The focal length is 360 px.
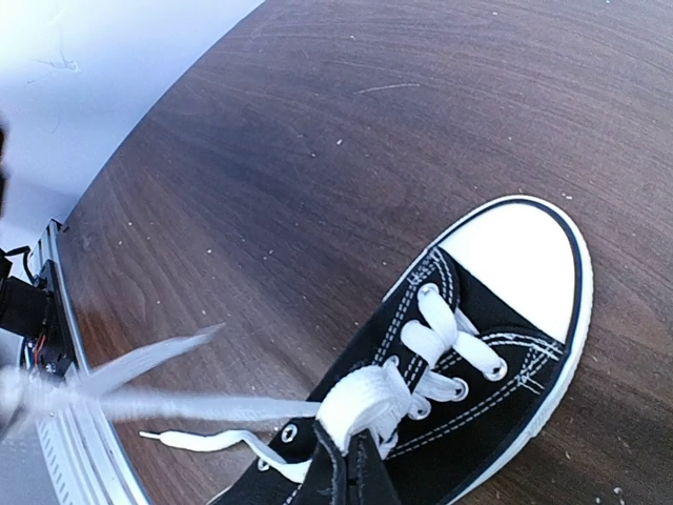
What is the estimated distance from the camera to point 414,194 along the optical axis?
0.21m

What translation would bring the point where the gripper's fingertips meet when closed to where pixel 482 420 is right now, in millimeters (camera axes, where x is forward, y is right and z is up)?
(26, 52, -10)

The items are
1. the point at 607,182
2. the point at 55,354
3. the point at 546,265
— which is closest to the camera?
the point at 546,265

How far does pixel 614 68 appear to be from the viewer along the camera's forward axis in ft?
0.62

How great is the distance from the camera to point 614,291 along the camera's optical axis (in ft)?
0.46

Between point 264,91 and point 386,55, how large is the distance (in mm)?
128

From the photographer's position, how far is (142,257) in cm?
29.2

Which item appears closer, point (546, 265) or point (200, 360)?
point (546, 265)

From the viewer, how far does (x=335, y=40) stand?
327 mm

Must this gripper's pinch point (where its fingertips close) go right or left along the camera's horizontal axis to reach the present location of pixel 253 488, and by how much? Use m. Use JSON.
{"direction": "left", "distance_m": 0.041}

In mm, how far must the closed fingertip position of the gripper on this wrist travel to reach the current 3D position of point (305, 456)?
47

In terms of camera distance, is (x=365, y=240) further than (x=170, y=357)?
No

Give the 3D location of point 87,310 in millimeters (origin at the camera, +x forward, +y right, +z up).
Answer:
(300, -262, -62)

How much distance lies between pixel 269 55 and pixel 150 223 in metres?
0.23

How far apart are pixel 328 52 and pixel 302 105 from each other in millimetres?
81

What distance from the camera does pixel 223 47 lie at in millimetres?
445

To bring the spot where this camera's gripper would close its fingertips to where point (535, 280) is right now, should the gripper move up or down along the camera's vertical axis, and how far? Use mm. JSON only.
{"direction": "up", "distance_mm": 42}

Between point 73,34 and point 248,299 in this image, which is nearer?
point 248,299

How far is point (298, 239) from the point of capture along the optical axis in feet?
0.75

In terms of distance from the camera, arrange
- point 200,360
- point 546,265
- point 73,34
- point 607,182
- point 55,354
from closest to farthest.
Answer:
1. point 546,265
2. point 607,182
3. point 200,360
4. point 55,354
5. point 73,34

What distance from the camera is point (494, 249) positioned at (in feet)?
0.46

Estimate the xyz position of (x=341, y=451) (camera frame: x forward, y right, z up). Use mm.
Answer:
(79, 0, -50)

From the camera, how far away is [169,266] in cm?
27.0

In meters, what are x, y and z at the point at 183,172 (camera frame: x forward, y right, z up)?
(0.324, -0.156, 0.077)

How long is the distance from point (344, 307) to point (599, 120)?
0.663 ft

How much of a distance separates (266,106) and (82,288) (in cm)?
28.0

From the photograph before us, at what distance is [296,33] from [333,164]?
0.791 ft
